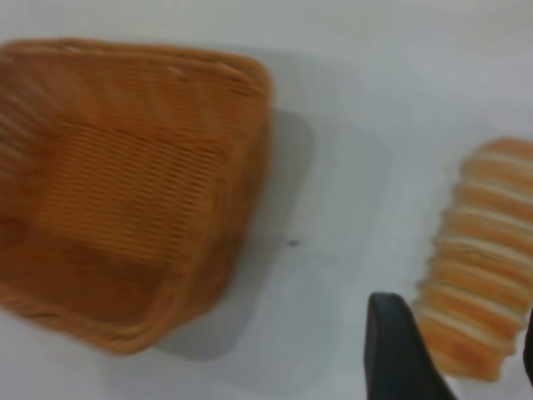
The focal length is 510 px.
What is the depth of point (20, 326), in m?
0.47
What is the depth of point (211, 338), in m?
0.39
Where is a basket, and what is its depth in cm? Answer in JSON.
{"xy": [134, 146], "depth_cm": 47.6}
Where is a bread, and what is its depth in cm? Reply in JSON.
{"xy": [470, 308], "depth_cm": 29.1}
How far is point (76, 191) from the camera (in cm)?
48.3
